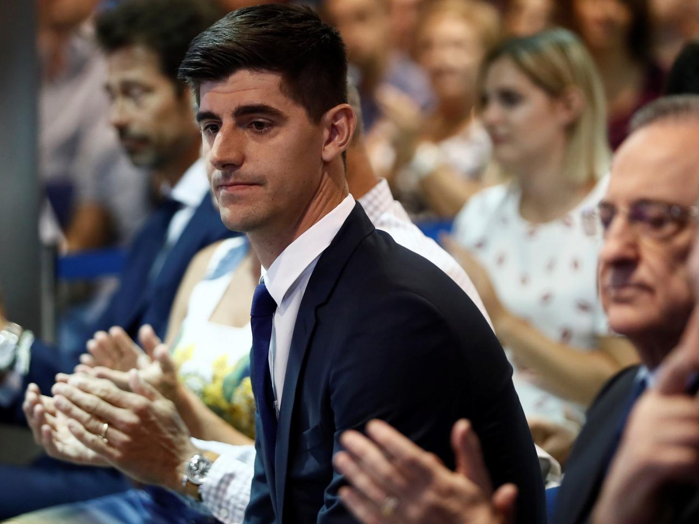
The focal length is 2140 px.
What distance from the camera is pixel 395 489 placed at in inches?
98.8

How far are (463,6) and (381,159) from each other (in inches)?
36.4

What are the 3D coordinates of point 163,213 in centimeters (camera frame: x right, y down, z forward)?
(-53, -14, 615)

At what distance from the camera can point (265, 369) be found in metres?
3.26

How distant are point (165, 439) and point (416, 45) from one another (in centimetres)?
667

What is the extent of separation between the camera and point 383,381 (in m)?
2.84

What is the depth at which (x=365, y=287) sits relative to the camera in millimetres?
3020

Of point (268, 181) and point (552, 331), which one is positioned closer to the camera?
point (268, 181)

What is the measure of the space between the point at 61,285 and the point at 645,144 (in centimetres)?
555

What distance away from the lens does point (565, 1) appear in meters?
8.80

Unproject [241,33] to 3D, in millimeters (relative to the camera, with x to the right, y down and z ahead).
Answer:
(-164, -346, 3234)

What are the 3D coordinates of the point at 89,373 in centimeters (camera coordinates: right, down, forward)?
(-48, 20, 394)

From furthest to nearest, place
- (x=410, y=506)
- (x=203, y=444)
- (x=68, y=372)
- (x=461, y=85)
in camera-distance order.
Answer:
(x=461, y=85)
(x=68, y=372)
(x=203, y=444)
(x=410, y=506)

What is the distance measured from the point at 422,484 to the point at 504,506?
11 cm

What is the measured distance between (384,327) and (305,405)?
0.70 feet

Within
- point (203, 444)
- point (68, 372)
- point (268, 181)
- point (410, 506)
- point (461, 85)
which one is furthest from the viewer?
point (461, 85)

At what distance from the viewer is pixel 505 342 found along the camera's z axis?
16.8ft

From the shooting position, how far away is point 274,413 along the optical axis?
3245 mm

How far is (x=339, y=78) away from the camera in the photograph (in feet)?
11.2

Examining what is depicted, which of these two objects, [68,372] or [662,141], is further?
[68,372]

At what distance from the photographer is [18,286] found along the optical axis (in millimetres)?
6211

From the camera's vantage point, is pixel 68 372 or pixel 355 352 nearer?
pixel 355 352

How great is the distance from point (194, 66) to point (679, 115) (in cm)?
89
